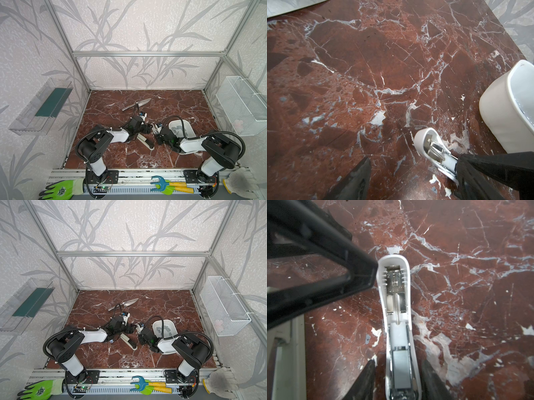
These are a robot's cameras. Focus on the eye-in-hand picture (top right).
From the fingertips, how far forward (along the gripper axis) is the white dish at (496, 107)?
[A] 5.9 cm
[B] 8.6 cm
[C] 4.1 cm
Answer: B
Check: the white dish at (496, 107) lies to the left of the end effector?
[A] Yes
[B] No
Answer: B
